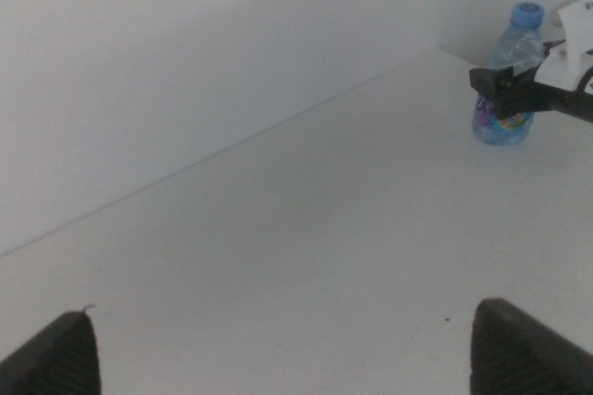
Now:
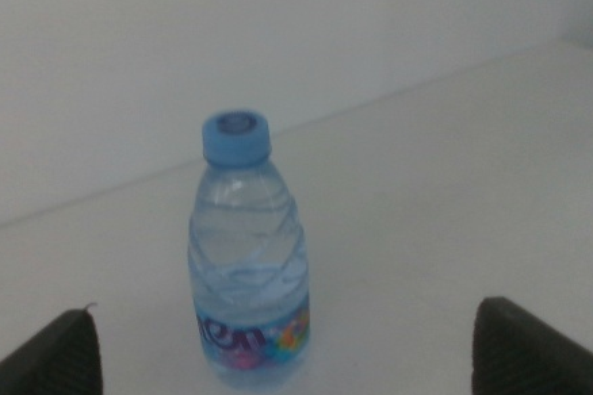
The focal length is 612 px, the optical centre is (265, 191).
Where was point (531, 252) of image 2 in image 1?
[401, 238]
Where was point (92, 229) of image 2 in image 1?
[77, 245]
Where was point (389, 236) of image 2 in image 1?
[302, 233]
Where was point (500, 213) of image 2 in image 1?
[381, 207]
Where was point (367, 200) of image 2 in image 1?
[286, 204]
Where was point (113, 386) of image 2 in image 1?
[114, 366]
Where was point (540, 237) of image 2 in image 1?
[408, 226]
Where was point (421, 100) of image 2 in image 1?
[327, 108]
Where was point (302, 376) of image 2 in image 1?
[245, 346]
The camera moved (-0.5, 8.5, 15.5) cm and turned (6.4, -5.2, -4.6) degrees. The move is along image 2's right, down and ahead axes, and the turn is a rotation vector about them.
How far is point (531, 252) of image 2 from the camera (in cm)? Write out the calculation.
In image 1: (401, 238)
Lens distortion: small
With the camera's turn undone = (401, 238) rotated by (-6.4, 5.2, 4.6) degrees = (456, 323)
Shift in x = 456 − 531 = -75 px
Pixels from centre = 456 − 265 = 191 px
Depth = (focal length × move right − pixels from centre × move ahead) ÷ shift = (612 × (-0.5) − 191 × 15.5) ÷ (-75) = (-306 − 2960.5) ÷ (-75) = -3266.5 ÷ (-75) = 43.6 cm
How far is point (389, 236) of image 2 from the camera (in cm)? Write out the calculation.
In image 1: (302, 233)
Lens distortion: small
With the camera's turn undone = (302, 233) rotated by (-6.4, 5.2, 4.6) degrees = (353, 308)
Shift in y = 308 − 236 = 72 px
Pixels from centre = 308 − 191 = 117 px
Depth = (focal length × move down − pixels from centre × move ahead) ÷ shift = (612 × 8.5 − 117 × 15.5) ÷ 72 = (5202 − 1813.5) ÷ 72 = 3388.5 ÷ 72 = 47.1 cm
